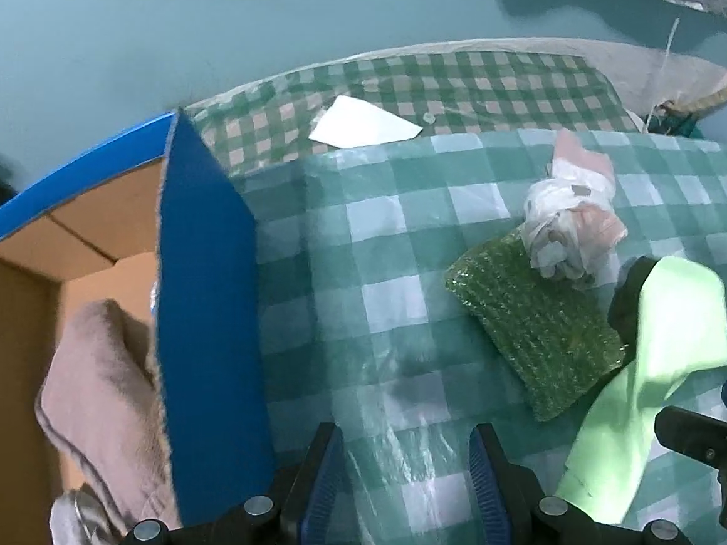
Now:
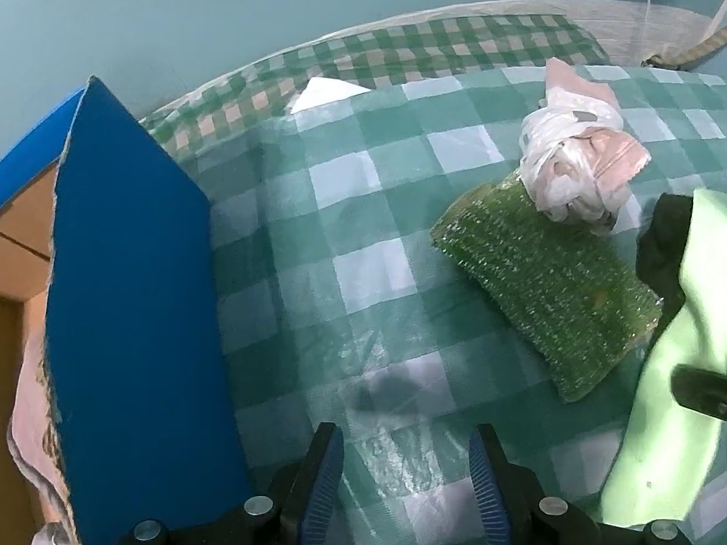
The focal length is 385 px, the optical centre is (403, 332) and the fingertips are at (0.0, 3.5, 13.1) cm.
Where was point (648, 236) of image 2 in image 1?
[622, 291]
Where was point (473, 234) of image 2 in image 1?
[478, 280]
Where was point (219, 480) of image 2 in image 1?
[255, 459]
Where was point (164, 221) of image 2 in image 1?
[227, 239]
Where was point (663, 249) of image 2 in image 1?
[627, 304]
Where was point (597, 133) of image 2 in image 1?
[588, 208]
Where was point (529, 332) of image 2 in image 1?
[514, 363]
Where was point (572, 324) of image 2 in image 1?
[549, 359]
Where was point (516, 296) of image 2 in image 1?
[507, 333]
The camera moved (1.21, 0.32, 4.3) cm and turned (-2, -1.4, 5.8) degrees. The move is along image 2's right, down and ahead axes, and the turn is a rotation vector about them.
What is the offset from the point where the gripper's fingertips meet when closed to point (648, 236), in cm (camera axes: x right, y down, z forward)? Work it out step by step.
Match in image 1: (622, 291)
Lens distortion: too large to triangulate
Depth: about 16.5 cm
Right of the camera: about 12.7 cm
Down from the camera: about -5.0 cm
From the fingertips = (right, down, depth) - fingertips = (12.7, -5.0, 16.5) - (0.0, 3.5, 13.1) = (12.7, -8.5, 3.4) cm
Between the fingers? no
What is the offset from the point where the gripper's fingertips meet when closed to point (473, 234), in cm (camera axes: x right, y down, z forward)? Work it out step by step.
Match in image 1: (478, 280)
Lens distortion: too large to triangulate
Depth: about 16.7 cm
Right of the camera: about 3.2 cm
Down from the camera: about -4.4 cm
From the fingertips = (right, down, depth) - fingertips = (3.2, -4.4, 16.7) - (0.0, 3.5, 13.1) = (3.2, -7.9, 3.6) cm
Between the fingers? no
